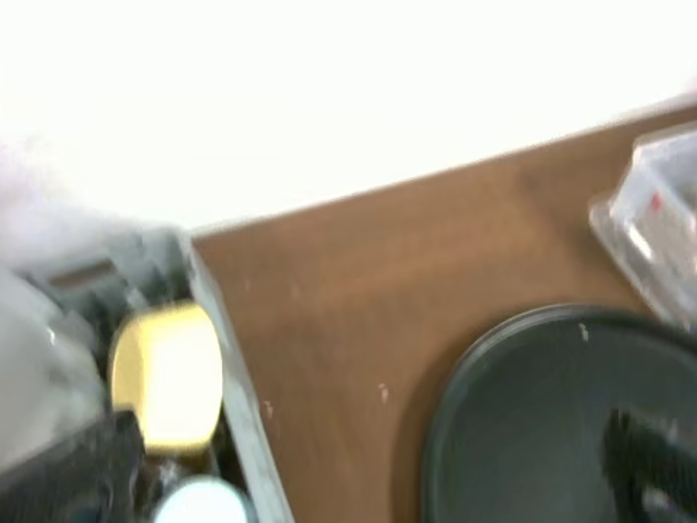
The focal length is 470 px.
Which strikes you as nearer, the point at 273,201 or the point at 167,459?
the point at 167,459

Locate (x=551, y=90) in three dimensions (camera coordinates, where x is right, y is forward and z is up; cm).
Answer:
(25.4, 57.5, 21.4)

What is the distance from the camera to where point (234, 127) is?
1.582 feet

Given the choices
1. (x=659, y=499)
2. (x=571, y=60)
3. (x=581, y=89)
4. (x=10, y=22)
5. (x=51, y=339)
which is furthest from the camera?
(x=581, y=89)

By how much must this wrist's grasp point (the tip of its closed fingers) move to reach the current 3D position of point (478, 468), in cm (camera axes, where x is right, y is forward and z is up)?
(10.8, 30.5, -14.5)

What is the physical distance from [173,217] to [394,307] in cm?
26.9

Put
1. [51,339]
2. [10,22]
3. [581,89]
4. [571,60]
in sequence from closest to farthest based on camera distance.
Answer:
[10,22]
[51,339]
[571,60]
[581,89]

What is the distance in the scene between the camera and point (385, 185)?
23.87 inches

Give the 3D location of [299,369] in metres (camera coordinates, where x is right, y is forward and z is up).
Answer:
(-0.047, 0.466, -0.106)

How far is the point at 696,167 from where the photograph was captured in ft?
1.846

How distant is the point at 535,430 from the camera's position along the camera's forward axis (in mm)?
414

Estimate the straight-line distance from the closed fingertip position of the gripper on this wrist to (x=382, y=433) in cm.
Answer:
35.4

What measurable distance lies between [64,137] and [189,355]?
0.243m

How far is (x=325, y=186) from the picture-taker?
1.911ft

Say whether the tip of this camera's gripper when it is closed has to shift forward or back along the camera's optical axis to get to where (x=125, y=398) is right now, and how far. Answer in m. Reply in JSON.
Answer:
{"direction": "forward", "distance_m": 0.276}

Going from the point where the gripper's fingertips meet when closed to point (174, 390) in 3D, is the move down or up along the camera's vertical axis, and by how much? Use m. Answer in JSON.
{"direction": "down", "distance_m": 0.058}

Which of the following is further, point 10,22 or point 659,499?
point 10,22

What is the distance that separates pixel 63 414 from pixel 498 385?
1.300 ft

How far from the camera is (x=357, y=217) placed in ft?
1.892

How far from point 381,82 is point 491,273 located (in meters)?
0.239

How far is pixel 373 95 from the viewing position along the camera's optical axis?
0.503m

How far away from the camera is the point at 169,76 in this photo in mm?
423

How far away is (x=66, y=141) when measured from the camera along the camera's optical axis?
44.0cm

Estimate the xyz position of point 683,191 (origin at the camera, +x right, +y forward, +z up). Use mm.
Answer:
(422, 567, 89)

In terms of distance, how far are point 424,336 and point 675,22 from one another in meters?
0.493

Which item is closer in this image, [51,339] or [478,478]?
[478,478]

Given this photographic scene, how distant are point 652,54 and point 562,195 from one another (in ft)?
0.708
